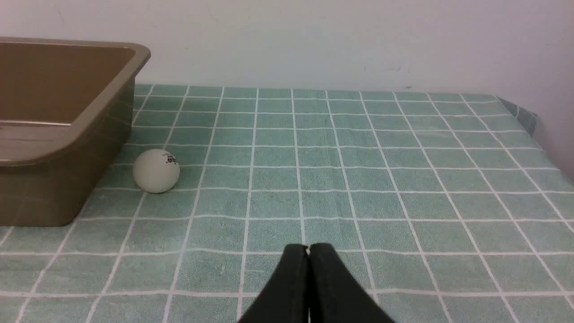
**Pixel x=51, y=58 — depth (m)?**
0.44 m.

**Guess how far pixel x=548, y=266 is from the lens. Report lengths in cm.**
32 cm.

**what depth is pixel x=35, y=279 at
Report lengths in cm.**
30 cm.

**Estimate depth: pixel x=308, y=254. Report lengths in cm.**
11 cm.

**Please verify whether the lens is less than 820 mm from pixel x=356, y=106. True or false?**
True.

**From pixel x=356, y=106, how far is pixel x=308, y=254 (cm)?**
45 cm.

